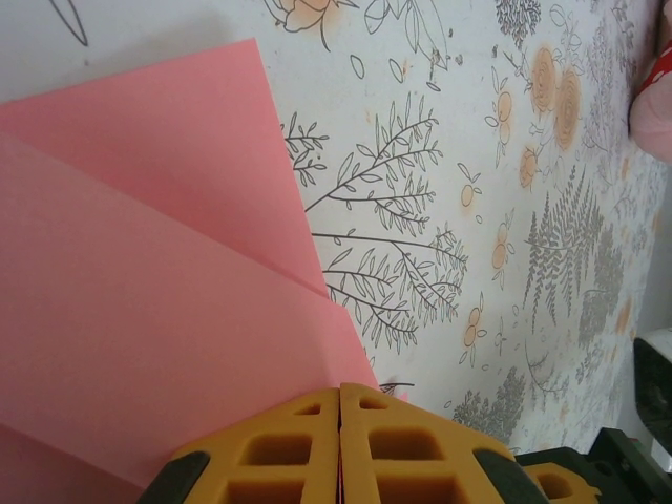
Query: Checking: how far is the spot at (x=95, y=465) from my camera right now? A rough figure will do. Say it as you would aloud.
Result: Six centimetres.
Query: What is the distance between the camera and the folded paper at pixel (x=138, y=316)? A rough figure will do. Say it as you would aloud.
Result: Seven centimetres.
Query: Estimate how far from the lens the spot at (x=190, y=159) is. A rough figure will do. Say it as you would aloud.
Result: Seven centimetres.
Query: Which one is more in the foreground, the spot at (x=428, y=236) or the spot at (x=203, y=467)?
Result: The spot at (x=203, y=467).
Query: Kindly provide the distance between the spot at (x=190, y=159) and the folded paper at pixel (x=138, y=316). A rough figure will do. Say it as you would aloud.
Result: Three centimetres.
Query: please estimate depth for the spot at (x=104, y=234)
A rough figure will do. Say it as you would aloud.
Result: Six centimetres.
